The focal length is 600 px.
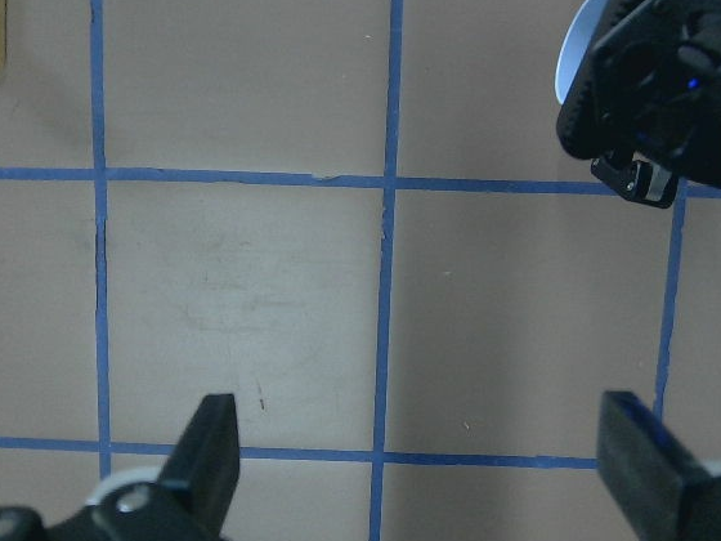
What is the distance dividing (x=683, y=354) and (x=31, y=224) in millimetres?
560

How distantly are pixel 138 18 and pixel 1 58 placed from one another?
0.380ft

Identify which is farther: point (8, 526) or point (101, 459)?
point (101, 459)

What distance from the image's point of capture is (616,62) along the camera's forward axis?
0.842 ft

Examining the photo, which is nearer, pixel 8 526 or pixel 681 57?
pixel 8 526

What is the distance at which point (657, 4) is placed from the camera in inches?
9.59

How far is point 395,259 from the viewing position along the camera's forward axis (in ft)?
1.65

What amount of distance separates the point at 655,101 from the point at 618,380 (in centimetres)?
31.7

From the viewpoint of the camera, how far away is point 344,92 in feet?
1.58

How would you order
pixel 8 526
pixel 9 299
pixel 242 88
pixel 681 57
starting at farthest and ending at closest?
pixel 9 299, pixel 242 88, pixel 681 57, pixel 8 526

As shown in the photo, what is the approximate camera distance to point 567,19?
0.47 metres

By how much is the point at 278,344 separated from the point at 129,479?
183 mm

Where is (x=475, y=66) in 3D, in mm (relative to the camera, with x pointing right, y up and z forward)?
(92, 163, 477)

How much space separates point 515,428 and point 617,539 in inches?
5.50

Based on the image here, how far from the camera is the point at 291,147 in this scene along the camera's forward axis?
1.613ft

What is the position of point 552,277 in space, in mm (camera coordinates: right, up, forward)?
(161, -6, 500)

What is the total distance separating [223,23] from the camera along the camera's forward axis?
478 millimetres

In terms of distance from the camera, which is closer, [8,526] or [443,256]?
[8,526]

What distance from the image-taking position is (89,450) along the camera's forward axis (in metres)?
0.54

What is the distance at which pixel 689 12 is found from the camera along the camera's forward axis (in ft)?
0.79

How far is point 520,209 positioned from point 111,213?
33.9 centimetres

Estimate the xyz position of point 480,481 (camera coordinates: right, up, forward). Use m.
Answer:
(0.106, -0.185, 0.529)

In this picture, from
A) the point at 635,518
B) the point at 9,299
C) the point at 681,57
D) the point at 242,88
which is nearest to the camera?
the point at 635,518
